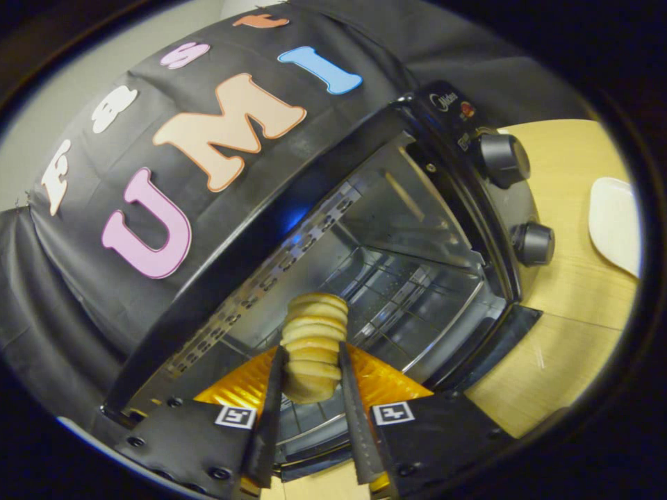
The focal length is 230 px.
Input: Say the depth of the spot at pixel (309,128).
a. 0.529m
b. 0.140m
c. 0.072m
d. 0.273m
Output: a
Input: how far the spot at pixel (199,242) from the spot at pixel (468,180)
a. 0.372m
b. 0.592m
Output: b
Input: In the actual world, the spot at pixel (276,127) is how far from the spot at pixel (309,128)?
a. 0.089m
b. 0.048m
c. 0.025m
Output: a
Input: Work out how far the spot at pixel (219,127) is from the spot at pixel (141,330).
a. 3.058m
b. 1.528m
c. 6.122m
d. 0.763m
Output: d
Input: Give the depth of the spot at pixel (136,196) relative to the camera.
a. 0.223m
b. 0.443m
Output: b
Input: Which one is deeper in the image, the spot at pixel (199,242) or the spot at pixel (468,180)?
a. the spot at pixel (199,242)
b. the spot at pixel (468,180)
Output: a
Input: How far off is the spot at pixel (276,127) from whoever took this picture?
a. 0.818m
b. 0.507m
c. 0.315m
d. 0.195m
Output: b
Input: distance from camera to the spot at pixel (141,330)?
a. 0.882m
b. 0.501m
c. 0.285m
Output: b
